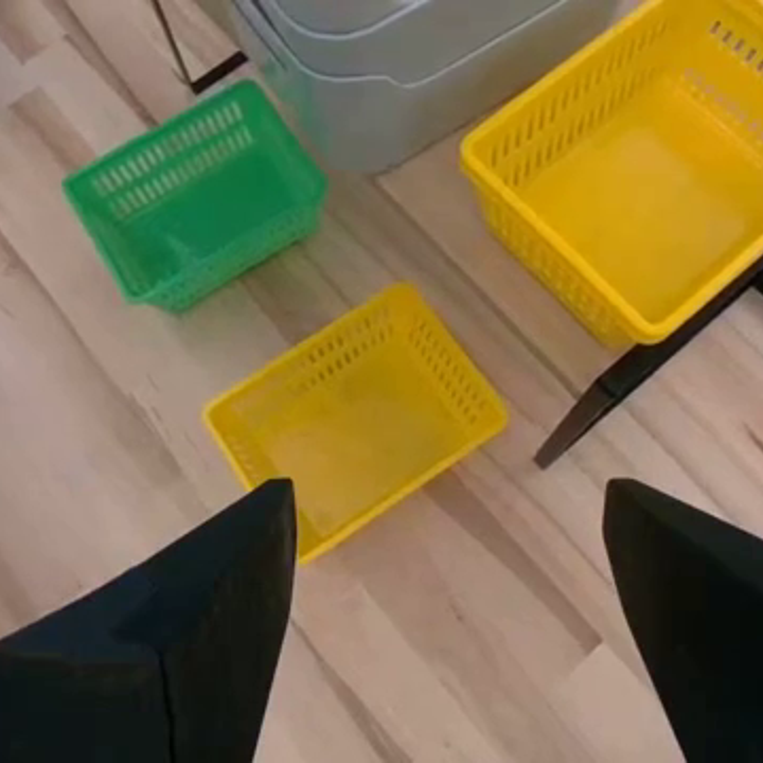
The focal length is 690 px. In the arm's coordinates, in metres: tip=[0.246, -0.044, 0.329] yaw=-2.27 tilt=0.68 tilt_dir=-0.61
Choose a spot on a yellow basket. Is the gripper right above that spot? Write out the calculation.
Yellow basket: at (365, 412)
Spot straight below the gripper: (450, 586)
Gap right in the picture ≈ -0.055 m
Gap up in the picture ≈ 0.113 m
Picture right, in the arm's axes = (cos(yaw), sin(yaw)) = (cos(-2.27), sin(-2.27)) = (-0.644, -0.765)
Picture up, in the arm's axes = (-sin(yaw), cos(yaw)) = (0.765, -0.644)
Move = gap right · picture right + gap up · picture up = -0.055 · (-0.644, -0.765) + 0.113 · (0.765, -0.644) = (0.122, -0.031) m
Target = tip + move = (0.246, -0.044) + (0.122, -0.031) = (0.368, -0.075) m
Length of the move = √(0.122² + (-0.031)²) = 0.126 m
Lined up (within 0.02 m)? 0.126 ≥ 0.02, so no
